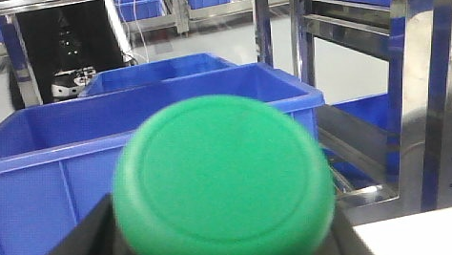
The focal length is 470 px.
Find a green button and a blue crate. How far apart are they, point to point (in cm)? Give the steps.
Green button: pixel (223, 196), depth ≈ 7.9 cm
Blue crate: pixel (128, 76), depth ≈ 127.6 cm
Difference in the image plane ≈ 25.0 cm
Depth difference = 127.6 − 7.9 = 119.7 cm
Distance = √(difference in the image plane² + depth difference²) = √(25.0² + 119.7²) = 122.3 cm
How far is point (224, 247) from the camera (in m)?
0.075
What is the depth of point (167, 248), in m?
0.076
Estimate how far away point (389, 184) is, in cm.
69.4
